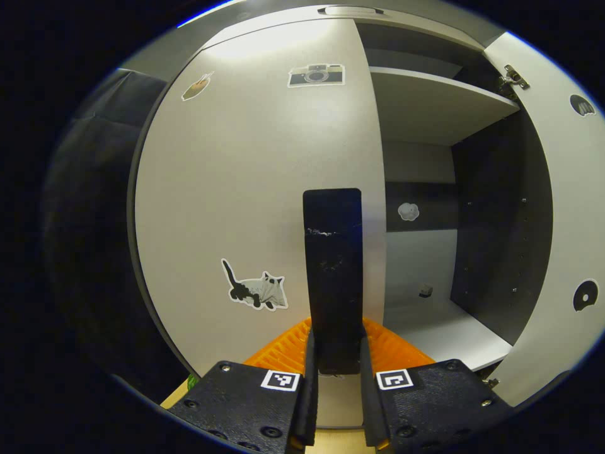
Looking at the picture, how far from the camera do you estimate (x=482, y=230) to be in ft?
0.934

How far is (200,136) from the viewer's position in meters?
0.155

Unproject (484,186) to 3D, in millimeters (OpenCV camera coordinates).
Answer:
(350, -95, 266)

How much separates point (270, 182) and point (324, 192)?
0.187 ft

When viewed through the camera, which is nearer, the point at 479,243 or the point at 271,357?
the point at 271,357

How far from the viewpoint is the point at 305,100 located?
13.3 cm

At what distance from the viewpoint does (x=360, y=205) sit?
0.097m

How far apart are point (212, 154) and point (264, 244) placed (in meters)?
0.099

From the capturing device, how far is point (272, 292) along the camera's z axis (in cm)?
14.9

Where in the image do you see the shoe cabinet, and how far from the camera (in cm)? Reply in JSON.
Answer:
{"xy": [437, 106], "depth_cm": 20.5}

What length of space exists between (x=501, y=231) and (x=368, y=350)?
1.136 ft

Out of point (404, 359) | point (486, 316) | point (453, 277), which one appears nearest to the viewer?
point (404, 359)

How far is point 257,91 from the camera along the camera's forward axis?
142 millimetres

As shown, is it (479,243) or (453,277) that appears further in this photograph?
(453,277)

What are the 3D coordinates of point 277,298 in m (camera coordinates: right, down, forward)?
(-0.021, 0.063, 0.149)

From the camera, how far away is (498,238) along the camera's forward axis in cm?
23.1

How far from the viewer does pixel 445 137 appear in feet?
1.031
